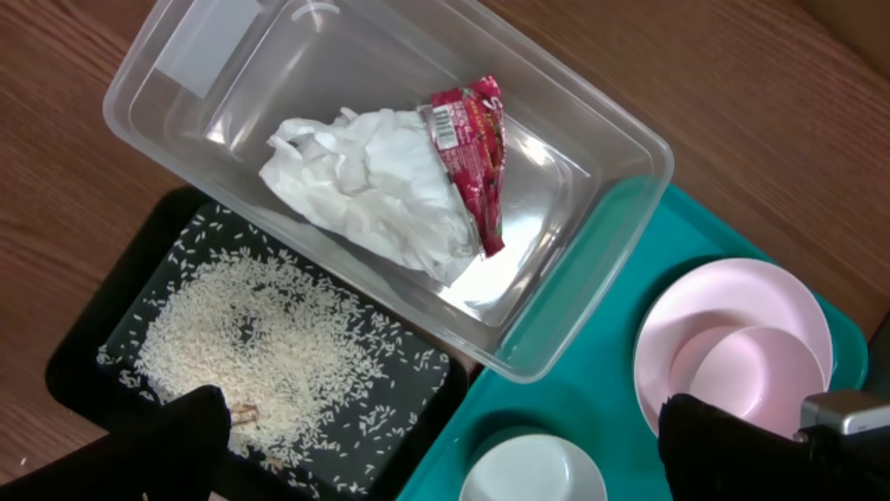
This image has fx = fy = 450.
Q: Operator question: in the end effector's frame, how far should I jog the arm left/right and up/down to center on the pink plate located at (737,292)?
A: right by 25.9 centimeters; down by 13.7 centimeters
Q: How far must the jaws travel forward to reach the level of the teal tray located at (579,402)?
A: 23.1 centimeters
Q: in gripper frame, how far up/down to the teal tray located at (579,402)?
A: down by 22.5 centimeters
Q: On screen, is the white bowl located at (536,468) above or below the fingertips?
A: below
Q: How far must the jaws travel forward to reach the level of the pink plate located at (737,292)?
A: 27.4 centimeters
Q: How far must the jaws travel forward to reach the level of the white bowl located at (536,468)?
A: 20.2 centimeters
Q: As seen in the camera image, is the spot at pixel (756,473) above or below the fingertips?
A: below
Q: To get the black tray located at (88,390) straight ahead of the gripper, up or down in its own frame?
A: down
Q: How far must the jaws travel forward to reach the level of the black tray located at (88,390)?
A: 19.9 centimeters
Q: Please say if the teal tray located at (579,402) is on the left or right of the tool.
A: right
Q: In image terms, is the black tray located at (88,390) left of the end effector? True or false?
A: true
